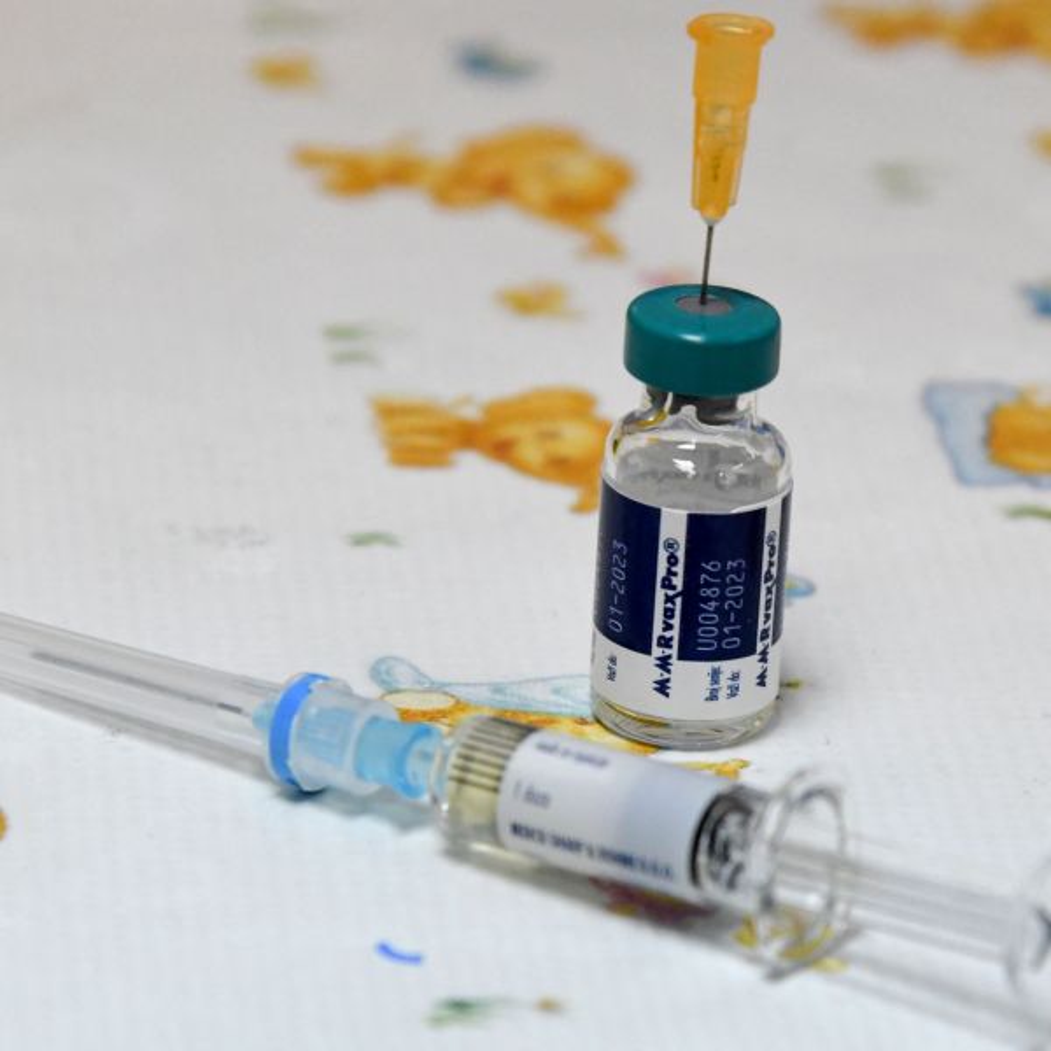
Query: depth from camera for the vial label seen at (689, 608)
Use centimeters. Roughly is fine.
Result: approximately 25 centimeters
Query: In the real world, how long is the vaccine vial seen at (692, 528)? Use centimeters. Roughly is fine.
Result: approximately 4 centimeters
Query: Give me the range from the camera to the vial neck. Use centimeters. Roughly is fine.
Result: approximately 25 centimeters
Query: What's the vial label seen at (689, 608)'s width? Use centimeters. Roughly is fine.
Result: approximately 2 centimeters
